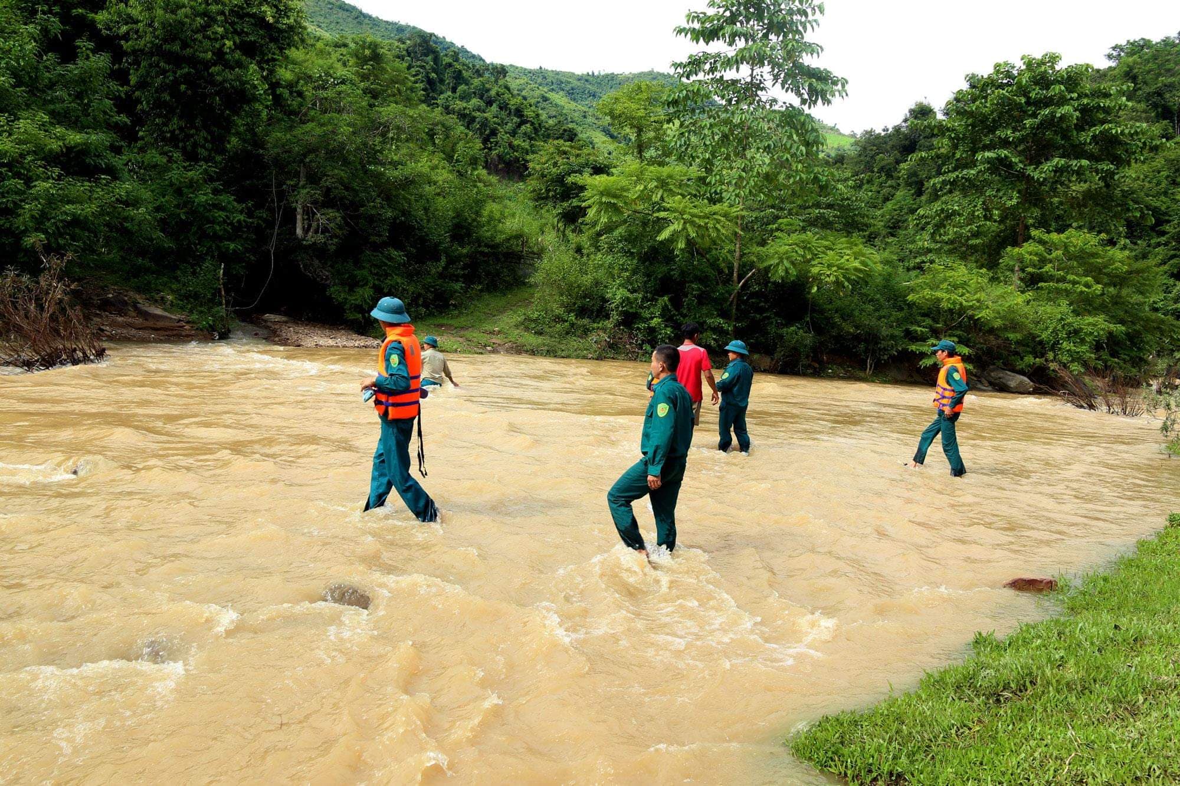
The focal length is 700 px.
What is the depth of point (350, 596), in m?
4.73
